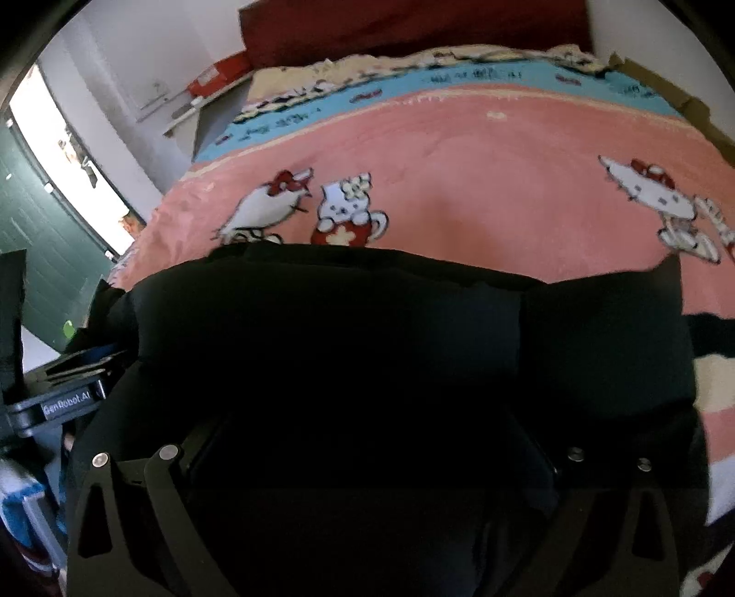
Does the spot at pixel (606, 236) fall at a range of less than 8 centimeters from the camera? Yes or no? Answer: no
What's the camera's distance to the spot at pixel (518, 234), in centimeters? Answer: It's roughly 22 centimeters from the lens.
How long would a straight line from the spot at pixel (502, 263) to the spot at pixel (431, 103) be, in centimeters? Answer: 42 centimeters or so.
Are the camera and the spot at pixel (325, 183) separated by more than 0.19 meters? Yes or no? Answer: yes
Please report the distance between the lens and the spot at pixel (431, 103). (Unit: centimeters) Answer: It's roughly 42 centimeters from the lens.
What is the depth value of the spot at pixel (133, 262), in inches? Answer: The spot at pixel (133, 262) sits about 16 inches away.
